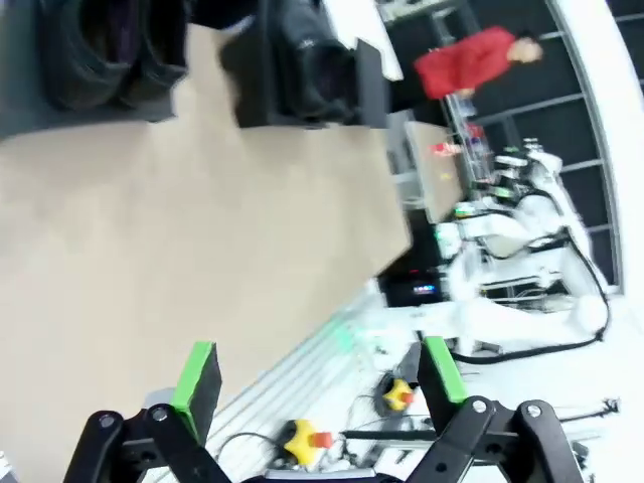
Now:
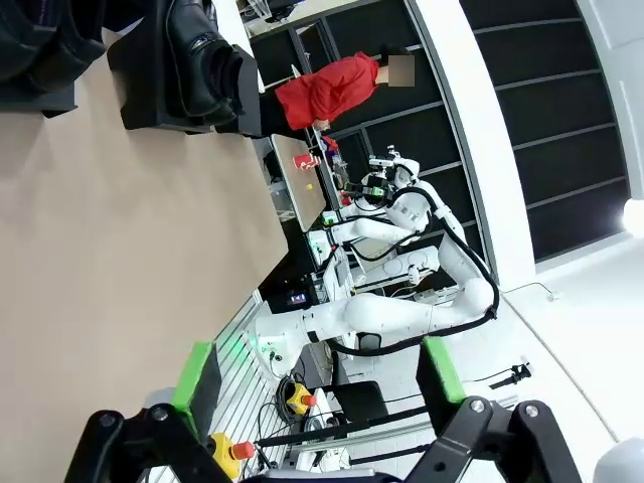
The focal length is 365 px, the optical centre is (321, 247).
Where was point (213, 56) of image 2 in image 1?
[322, 57]
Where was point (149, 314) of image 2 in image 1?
[247, 306]
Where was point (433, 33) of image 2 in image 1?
[570, 22]
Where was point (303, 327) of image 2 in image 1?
[412, 325]
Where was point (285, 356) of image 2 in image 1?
[390, 351]
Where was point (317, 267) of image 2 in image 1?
[443, 260]
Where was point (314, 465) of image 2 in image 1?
[396, 462]
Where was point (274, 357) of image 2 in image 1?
[378, 351]
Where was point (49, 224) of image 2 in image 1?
[152, 223]
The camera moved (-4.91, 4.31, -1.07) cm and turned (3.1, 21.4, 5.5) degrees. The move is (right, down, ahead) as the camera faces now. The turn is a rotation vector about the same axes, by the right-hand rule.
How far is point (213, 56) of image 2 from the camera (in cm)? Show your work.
Same point in image 1: (322, 57)
Lens distortion: too large to triangulate
Estimated depth: about 53.2 cm
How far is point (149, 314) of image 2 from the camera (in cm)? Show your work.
Same point in image 1: (247, 306)
Lens distortion: too large to triangulate
Estimated depth: about 46.7 cm
